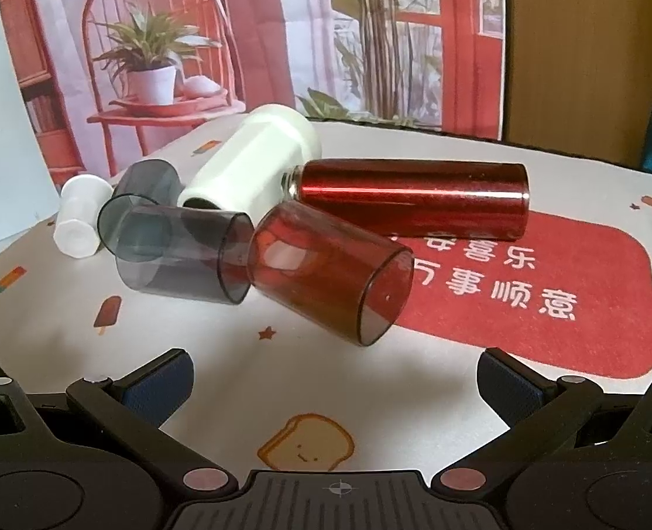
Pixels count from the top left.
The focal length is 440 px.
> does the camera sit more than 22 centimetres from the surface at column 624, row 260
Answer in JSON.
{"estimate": true}
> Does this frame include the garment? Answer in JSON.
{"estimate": false}
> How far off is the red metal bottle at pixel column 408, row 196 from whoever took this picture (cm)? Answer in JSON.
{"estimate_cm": 32.8}
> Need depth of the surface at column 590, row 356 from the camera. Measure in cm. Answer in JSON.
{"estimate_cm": 23.5}
